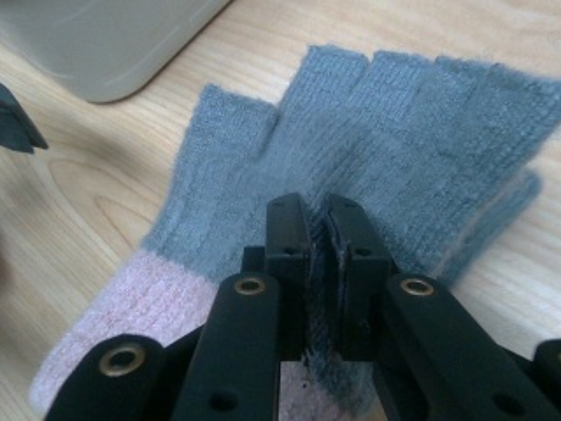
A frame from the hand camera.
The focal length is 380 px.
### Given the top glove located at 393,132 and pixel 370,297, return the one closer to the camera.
It's pixel 370,297.

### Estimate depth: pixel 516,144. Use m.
Roughly 0.099m from the viewpoint.

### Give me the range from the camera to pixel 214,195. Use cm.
12.0cm.

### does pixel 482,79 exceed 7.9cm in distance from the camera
Yes

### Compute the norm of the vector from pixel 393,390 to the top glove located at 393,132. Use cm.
Looks like 7.3cm.

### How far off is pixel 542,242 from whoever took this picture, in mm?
I'd say 139mm.

